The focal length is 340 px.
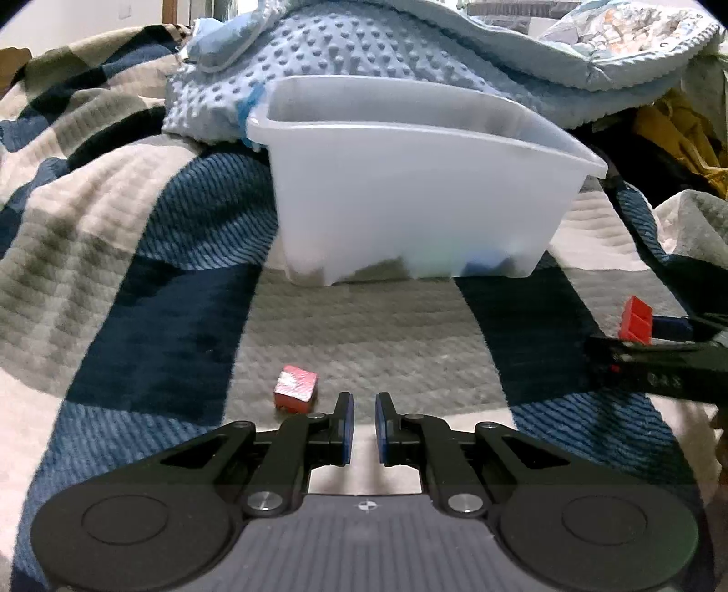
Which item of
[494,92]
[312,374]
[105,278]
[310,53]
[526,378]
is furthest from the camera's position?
[494,92]

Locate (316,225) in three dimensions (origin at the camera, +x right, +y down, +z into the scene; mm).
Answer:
(-33, -68, 229)

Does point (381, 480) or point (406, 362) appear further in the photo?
point (406, 362)

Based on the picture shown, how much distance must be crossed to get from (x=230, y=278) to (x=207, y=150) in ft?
0.536

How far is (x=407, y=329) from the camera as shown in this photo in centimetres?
24.2

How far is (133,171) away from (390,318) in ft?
0.943

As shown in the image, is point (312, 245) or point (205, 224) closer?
point (312, 245)

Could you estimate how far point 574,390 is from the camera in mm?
207

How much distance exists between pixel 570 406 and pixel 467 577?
201mm

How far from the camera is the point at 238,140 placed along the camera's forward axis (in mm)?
312

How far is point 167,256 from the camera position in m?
0.269

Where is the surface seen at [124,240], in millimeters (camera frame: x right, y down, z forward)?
(-220, -76, 249)

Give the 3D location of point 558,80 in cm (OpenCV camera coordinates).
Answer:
(28.6, -35.5, 34.0)

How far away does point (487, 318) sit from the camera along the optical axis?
25.5 cm

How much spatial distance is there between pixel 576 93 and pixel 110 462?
669 millimetres

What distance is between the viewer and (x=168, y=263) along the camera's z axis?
0.882 feet

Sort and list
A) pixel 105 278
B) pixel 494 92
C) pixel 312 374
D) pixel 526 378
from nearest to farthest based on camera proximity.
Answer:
pixel 312 374 < pixel 526 378 < pixel 105 278 < pixel 494 92

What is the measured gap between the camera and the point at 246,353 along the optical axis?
0.709 ft

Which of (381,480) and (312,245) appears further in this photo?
(312,245)

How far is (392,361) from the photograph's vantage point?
0.220 metres

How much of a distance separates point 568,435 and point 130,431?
272mm

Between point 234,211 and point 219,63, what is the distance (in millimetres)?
182

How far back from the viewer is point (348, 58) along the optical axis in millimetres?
284
